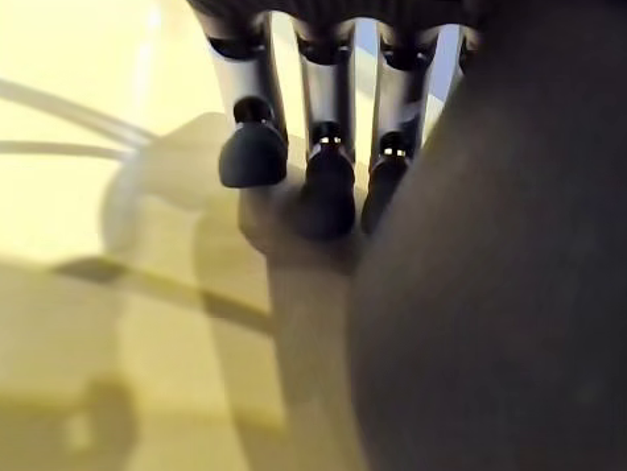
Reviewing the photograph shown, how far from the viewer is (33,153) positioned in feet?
0.261

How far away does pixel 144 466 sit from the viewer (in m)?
0.078

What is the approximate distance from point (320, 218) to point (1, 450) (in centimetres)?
9.0

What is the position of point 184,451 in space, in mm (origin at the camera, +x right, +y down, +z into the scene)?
(-24, 41, 81)

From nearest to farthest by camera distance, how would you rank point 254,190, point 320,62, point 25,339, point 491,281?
point 491,281
point 25,339
point 320,62
point 254,190

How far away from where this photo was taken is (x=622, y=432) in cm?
4.7

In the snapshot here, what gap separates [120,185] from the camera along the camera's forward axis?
11.5 centimetres

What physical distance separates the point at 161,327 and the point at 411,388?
0.056m

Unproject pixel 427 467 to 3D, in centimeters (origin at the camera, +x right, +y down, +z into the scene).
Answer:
(2.1, 4.2, 7.3)

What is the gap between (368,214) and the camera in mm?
128

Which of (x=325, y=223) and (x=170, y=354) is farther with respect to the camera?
(x=325, y=223)

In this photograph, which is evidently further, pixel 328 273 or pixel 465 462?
pixel 328 273

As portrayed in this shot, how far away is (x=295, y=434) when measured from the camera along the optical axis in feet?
0.297

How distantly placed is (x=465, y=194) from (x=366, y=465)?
0.210 ft

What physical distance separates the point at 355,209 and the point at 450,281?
0.266 ft

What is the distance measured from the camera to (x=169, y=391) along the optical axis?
0.289 feet

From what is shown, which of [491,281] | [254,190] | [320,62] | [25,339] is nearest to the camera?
[491,281]

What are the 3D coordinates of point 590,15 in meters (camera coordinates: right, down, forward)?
(0.033, -0.027, 0.046)

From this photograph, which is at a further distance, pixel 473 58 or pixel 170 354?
pixel 170 354

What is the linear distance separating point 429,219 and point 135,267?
71 mm

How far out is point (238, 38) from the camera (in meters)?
0.096

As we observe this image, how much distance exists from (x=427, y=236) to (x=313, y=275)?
0.189ft

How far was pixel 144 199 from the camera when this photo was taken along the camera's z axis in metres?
0.118
